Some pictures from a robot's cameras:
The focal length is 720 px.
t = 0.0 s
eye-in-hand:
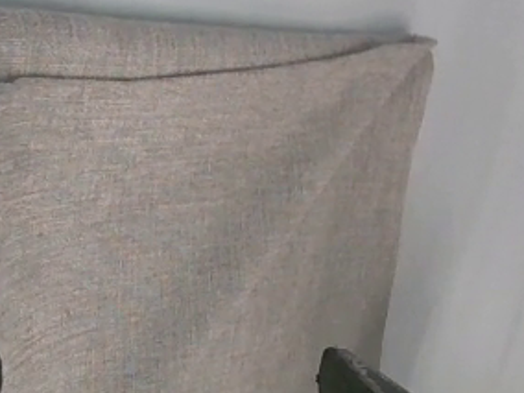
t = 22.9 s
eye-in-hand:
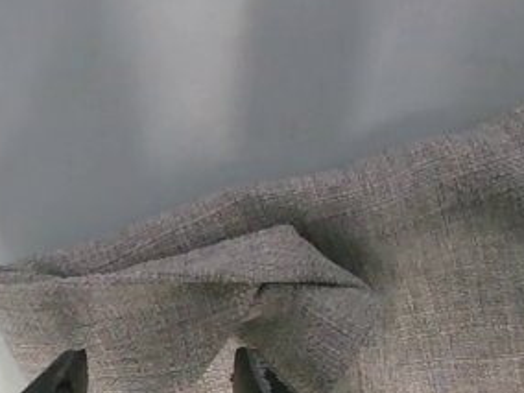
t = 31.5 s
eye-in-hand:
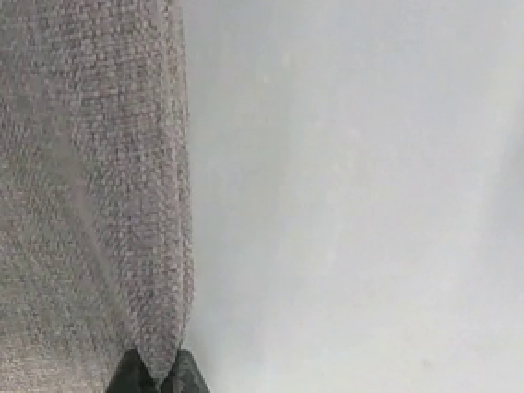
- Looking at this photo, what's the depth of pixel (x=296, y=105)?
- 162 millimetres
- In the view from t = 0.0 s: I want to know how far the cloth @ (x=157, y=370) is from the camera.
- 290 millimetres
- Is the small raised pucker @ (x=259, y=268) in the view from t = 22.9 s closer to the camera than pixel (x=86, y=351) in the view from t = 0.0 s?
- Yes
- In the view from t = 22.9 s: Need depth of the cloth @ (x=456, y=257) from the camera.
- 163 millimetres
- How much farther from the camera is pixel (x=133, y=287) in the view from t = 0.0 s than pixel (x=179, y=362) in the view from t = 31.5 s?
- 138 millimetres
